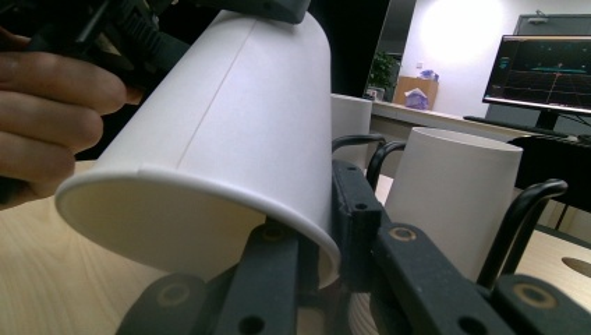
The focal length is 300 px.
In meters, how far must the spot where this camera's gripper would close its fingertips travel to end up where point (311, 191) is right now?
0.036

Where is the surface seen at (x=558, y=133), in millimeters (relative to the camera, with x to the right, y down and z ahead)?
(1294, -166, 1477)

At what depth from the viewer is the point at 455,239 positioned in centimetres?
14.5

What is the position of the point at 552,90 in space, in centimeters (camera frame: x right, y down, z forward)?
(137.0, -40.9, 159.9)

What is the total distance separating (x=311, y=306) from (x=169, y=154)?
7.74 inches

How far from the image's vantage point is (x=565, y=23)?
2.208 metres

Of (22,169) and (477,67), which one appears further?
(477,67)

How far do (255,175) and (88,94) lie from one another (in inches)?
4.79

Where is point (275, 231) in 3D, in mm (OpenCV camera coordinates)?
(-5, 15, 72)

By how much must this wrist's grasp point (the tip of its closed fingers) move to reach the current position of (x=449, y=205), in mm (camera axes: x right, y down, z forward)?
(65, 12, 32)

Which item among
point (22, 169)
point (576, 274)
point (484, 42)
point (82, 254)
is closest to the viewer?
point (22, 169)

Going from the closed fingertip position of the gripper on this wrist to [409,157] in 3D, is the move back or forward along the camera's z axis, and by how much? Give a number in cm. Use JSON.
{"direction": "forward", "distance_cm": 5.1}

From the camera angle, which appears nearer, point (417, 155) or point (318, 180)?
point (318, 180)

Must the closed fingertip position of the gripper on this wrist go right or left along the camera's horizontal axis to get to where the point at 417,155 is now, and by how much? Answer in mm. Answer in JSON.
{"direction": "right", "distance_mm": 55}

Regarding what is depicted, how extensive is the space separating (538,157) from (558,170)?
0.057 metres

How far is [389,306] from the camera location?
6.8 centimetres

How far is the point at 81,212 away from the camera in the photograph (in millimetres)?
83

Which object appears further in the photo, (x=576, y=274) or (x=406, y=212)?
(x=576, y=274)

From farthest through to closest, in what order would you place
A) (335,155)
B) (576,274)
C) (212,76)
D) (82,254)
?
(576,274) → (82,254) → (335,155) → (212,76)

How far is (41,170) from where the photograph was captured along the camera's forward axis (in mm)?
134

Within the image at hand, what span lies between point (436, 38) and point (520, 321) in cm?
343.9

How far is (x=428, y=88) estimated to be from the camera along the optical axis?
9.832 feet

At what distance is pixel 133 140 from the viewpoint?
0.226ft

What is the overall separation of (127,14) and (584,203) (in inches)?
42.52

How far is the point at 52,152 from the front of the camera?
137 mm

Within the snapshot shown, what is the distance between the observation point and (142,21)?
150 mm

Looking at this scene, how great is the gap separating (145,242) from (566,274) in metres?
0.431
